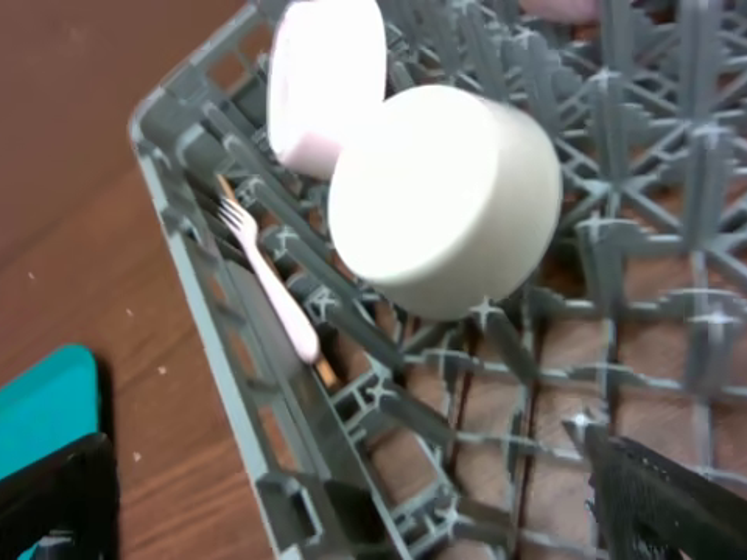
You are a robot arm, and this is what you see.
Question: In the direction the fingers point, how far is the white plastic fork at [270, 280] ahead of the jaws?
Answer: 22.9 centimeters.

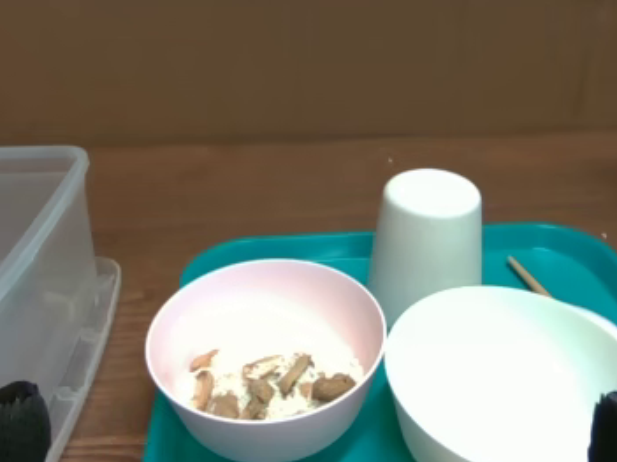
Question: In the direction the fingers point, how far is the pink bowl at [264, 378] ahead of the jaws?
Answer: 15.0 centimeters.

